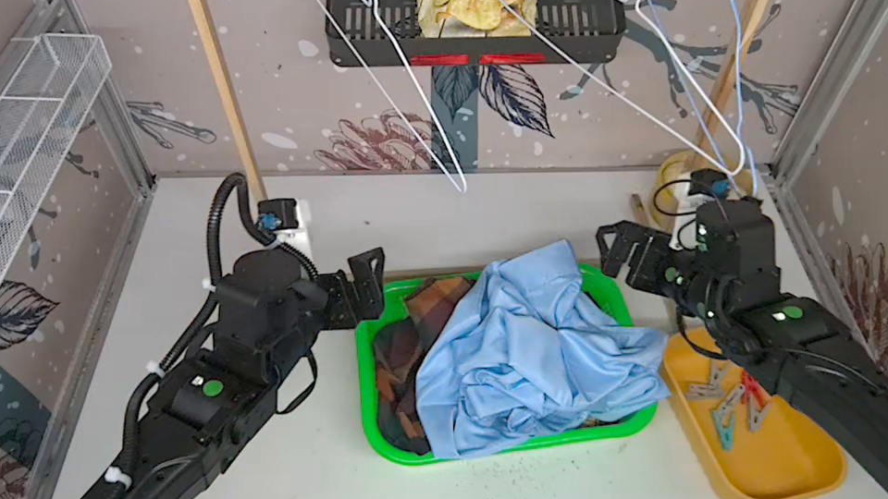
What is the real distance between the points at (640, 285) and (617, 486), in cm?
31.0
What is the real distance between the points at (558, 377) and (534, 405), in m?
0.044
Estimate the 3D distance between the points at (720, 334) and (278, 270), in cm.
39.8
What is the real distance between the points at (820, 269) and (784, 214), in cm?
11.1
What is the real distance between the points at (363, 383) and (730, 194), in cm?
49.6
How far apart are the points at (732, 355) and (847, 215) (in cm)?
68.1
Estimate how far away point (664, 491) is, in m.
0.872
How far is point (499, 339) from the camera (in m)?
0.822
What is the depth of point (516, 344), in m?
0.803
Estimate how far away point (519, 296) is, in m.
0.885
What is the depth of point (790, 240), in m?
1.147
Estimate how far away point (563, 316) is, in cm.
89.4
